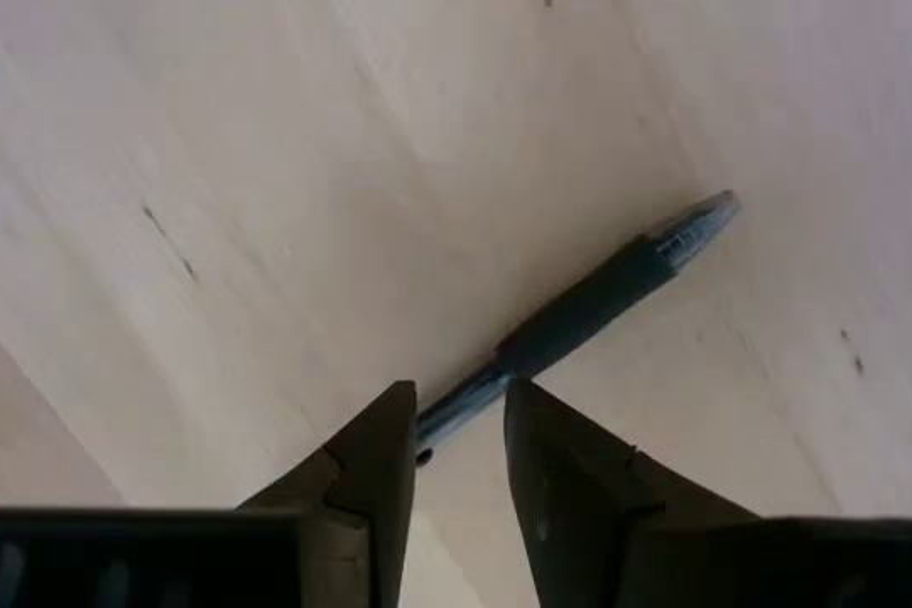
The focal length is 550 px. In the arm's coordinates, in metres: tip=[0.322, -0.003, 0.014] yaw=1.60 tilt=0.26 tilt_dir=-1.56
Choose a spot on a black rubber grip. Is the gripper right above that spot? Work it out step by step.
Black rubber grip: at (635, 271)
Where the gripper would land: (481, 357)
Gap right in the picture ≈ 0.031 m
Gap up in the picture ≈ 0.025 m
Picture right, in the arm's axes = (cos(yaw), sin(yaw)) = (cos(1.60), sin(1.60)) = (-0.029, 1.000)
Picture up, in the arm's axes = (-sin(yaw), cos(yaw)) = (-1.000, -0.029)
Move = gap right × picture right + gap up × picture up = 0.031 × (-0.029, 1.000) + 0.025 × (-1.000, -0.029) = (-0.026, 0.030) m
New position = tip + move = (0.322, -0.003) + (-0.026, 0.030) = (0.296, 0.027) m
Distance to move = √((-0.026)² + 0.030²) = 0.040 m
Lined up (within 0.02 m)? 0.040 ≥ 0.02, so no
